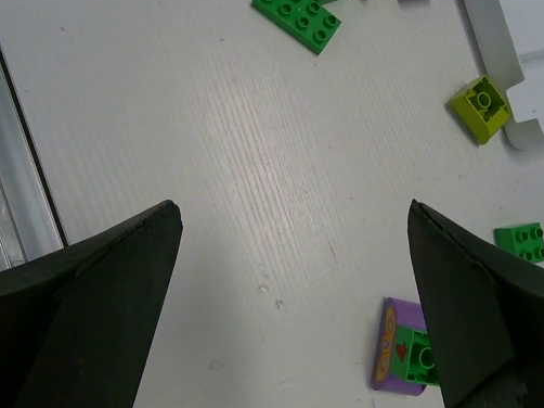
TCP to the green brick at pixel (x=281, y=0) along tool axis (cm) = 21.4
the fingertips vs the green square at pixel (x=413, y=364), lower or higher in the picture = higher
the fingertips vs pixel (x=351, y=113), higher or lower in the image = lower
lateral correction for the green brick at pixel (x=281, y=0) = left
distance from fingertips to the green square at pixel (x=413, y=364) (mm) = 186
